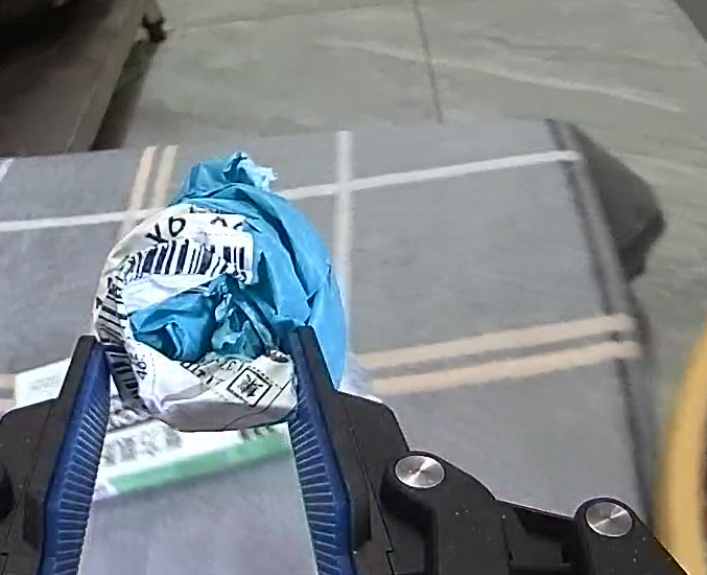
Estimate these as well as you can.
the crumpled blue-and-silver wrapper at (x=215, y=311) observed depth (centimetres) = 11.6
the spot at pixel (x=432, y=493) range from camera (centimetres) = 7.9
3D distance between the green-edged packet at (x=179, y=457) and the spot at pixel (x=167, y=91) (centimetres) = 70.2
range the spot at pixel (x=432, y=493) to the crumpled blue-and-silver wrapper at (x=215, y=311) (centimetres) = 5.6
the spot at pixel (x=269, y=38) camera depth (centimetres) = 89.8
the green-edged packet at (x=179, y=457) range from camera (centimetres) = 25.9
